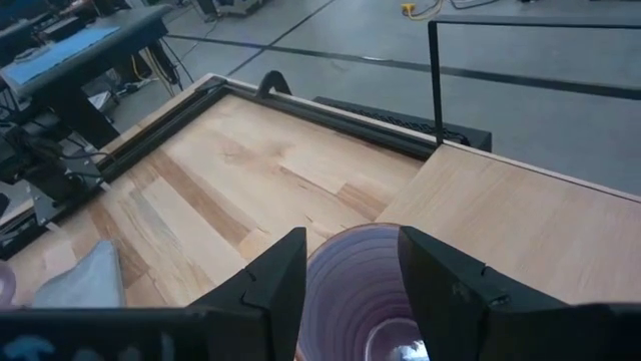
To face the ribbed lavender mug at (359, 327) head-on, the hand should translate 0.6 inches to the right and 4.3 inches down.
From the lens, the ribbed lavender mug at (359, 327) is about 8.5 inches away.
